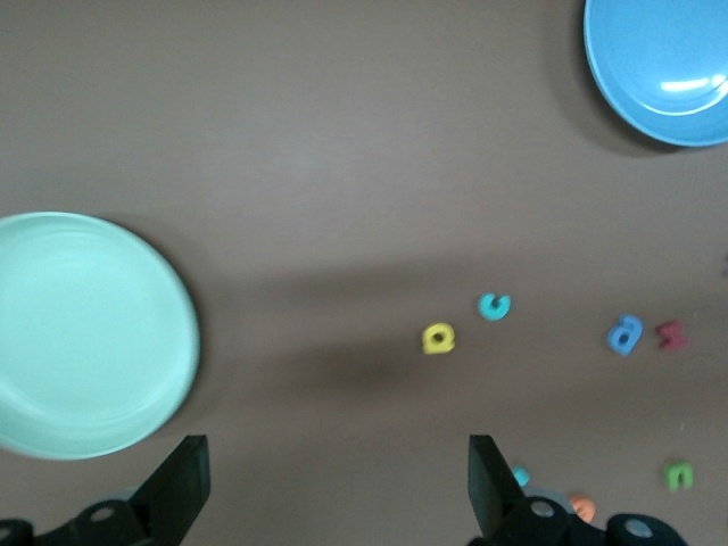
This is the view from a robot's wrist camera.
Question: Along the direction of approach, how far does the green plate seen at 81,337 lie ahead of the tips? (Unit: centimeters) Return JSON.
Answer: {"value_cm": 21.4}

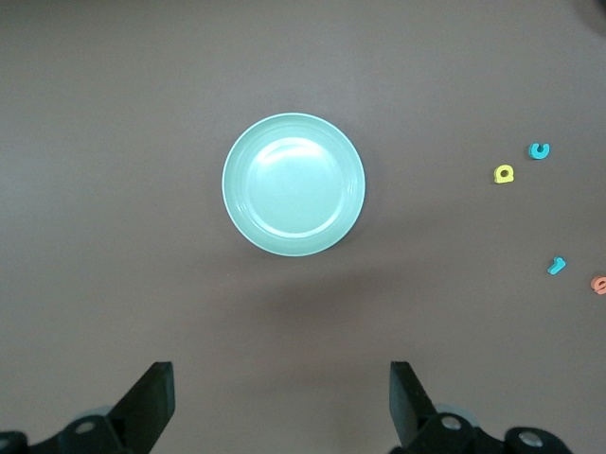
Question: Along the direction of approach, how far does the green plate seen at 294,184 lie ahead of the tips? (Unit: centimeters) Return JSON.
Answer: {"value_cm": 37.2}

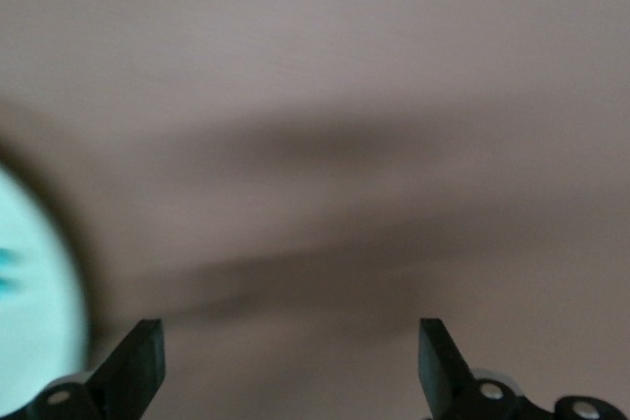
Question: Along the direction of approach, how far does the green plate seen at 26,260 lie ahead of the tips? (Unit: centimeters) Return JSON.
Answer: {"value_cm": 4.5}

